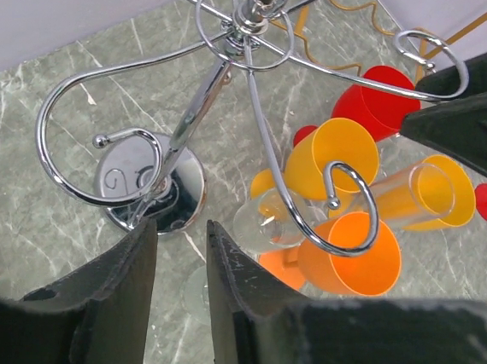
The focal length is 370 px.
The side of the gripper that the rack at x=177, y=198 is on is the left.
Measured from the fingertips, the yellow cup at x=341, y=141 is 13 in away.
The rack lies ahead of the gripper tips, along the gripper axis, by 8 in.
